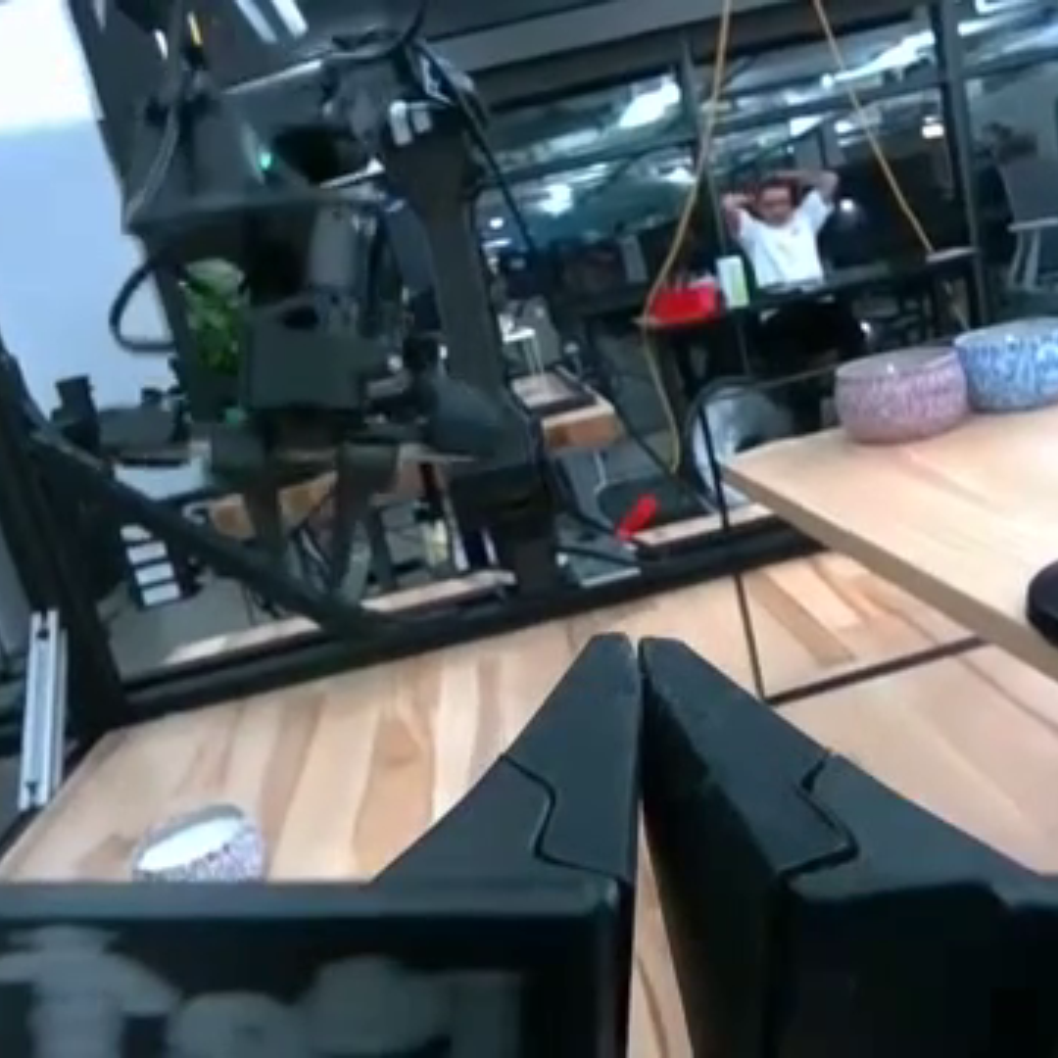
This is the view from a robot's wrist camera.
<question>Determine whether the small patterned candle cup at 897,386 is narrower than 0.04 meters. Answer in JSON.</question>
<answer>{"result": false}</answer>
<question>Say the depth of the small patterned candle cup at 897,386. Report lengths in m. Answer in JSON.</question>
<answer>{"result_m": 0.465}</answer>
